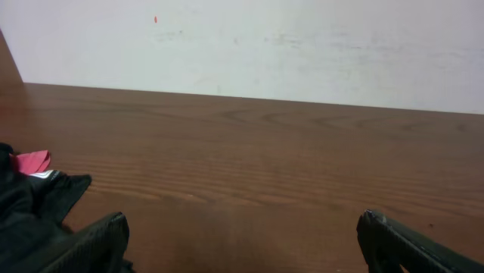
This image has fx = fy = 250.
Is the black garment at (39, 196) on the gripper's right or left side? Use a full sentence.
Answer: The side of the gripper that the black garment at (39, 196) is on is the left.
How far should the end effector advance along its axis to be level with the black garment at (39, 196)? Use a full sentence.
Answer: The gripper's remaining advance to be level with the black garment at (39, 196) is 16.2 centimeters.
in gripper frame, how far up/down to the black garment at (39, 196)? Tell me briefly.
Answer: It's 12.3 centimeters down in the gripper's frame.
